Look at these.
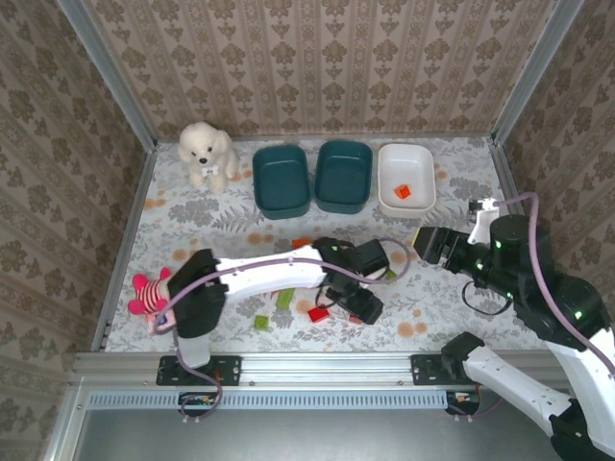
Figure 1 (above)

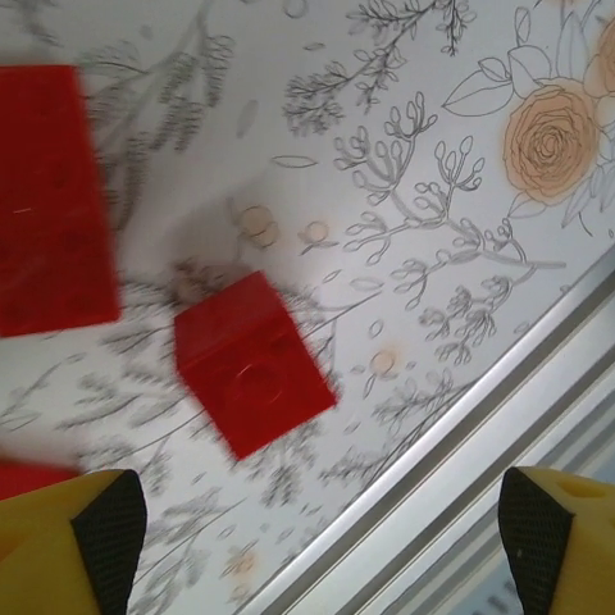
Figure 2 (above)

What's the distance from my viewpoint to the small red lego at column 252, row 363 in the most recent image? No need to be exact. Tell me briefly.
Somewhere near 5 in.
